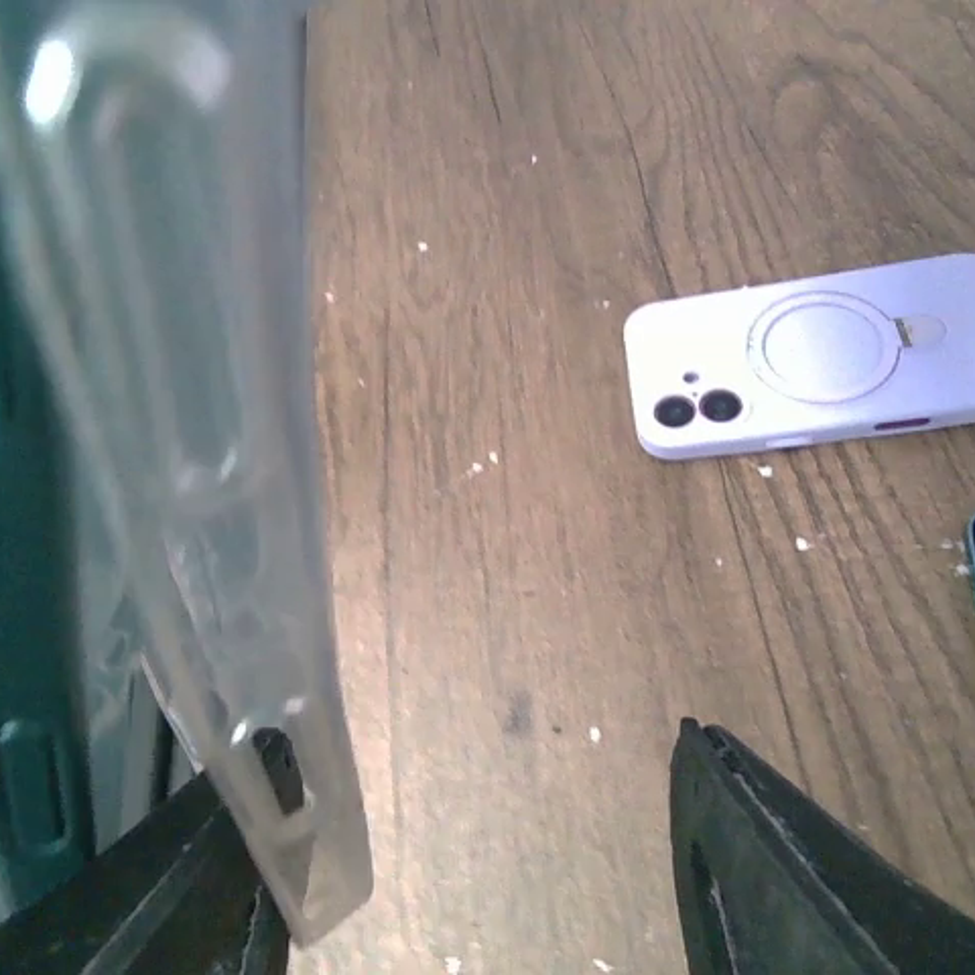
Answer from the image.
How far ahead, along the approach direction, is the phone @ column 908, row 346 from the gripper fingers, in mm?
230
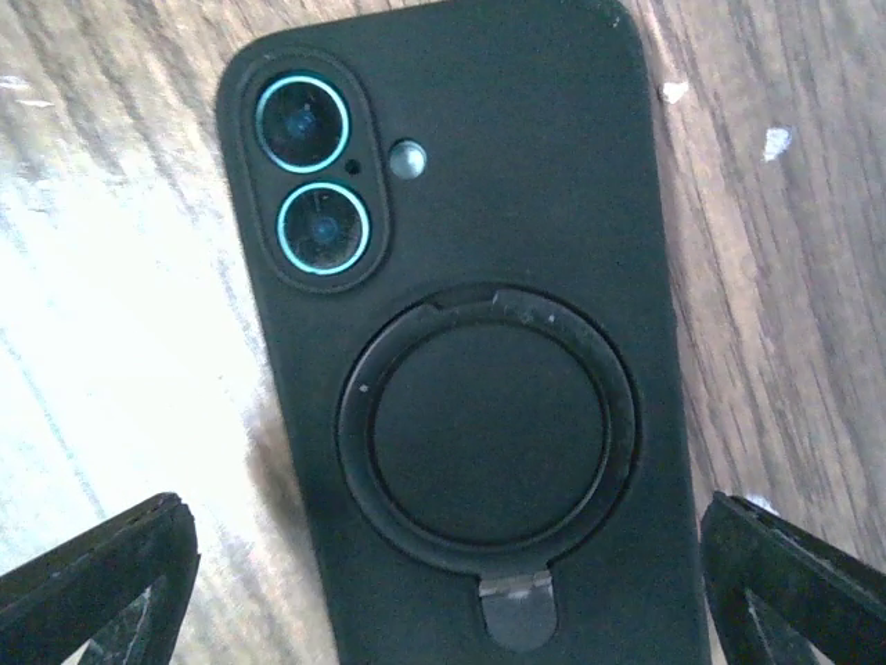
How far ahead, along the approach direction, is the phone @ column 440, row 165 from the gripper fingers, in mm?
26
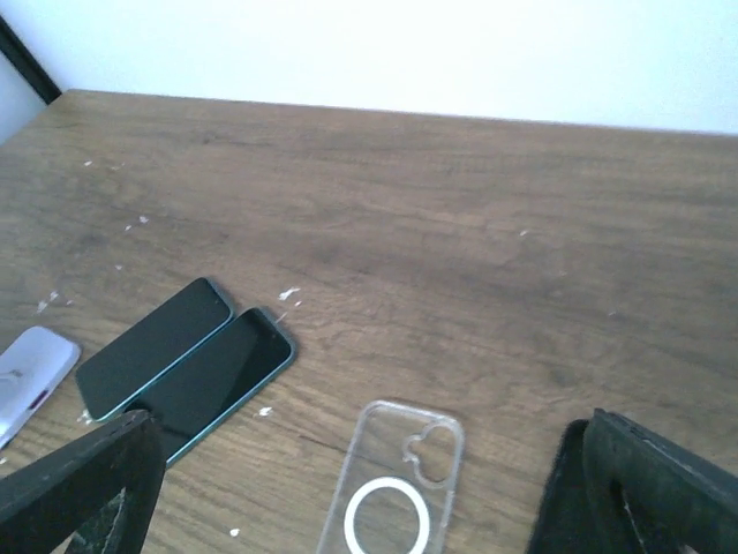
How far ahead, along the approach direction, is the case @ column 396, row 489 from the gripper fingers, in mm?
144
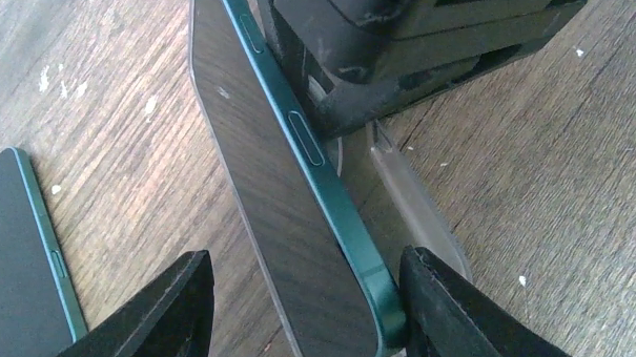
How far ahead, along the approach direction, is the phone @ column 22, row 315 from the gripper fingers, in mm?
72
